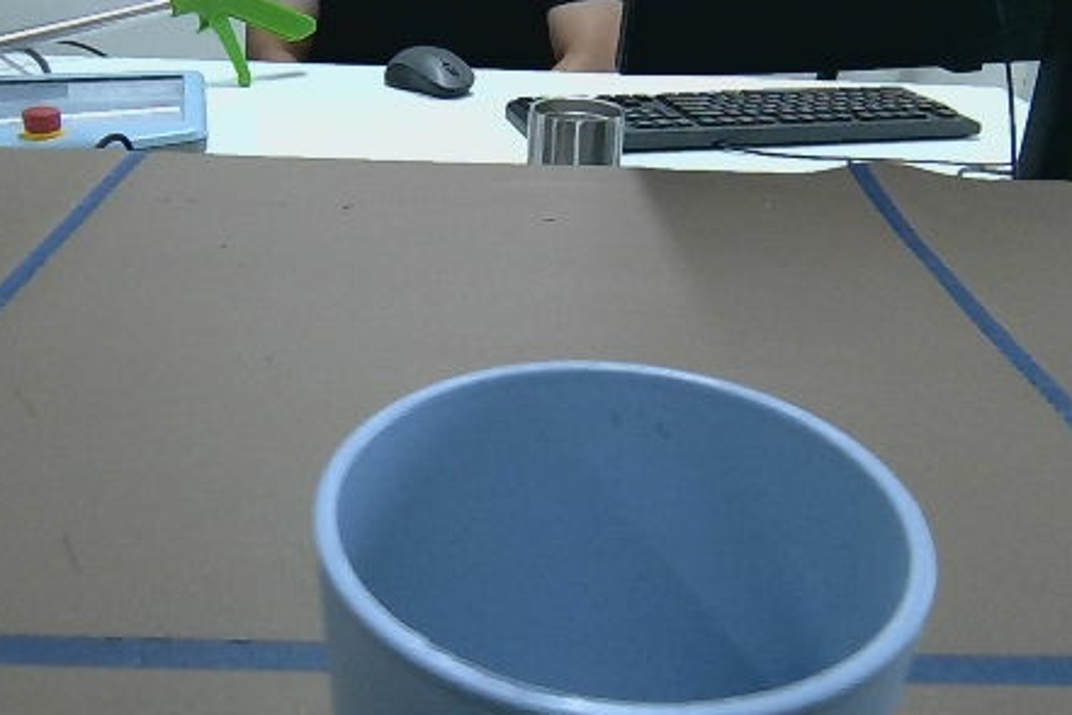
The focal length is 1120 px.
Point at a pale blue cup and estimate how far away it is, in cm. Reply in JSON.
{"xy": [628, 594], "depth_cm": 19.1}
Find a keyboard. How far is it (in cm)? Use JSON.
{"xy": [813, 115], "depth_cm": 108.0}
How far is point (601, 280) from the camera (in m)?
0.487
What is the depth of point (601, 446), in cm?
18.1
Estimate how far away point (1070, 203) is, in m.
0.605
